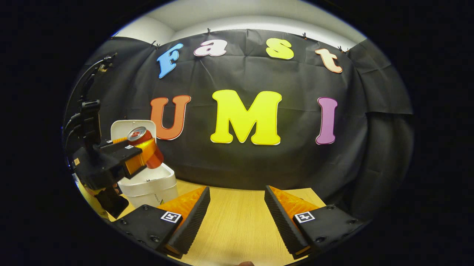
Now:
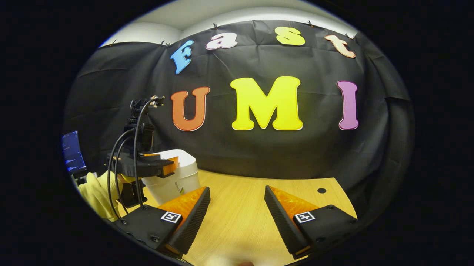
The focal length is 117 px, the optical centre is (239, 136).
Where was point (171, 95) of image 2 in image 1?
[151, 100]
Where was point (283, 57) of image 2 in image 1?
[268, 71]
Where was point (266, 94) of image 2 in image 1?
[246, 108]
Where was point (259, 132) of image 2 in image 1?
[237, 145]
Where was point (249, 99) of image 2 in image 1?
[230, 113]
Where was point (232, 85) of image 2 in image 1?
[213, 96]
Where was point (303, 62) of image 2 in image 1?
[288, 77]
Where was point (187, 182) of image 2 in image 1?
[167, 194]
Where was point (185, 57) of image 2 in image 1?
[171, 61]
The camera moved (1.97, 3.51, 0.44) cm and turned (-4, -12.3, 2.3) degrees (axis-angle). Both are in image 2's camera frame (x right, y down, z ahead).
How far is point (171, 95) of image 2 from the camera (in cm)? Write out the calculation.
Same point in image 1: (151, 100)
Lens distortion: too large to triangulate
Depth by eye ≈ 77.4 cm
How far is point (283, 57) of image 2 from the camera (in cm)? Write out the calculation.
Same point in image 1: (268, 71)
Lens distortion: too large to triangulate
Depth by eye ≈ 51.4 cm
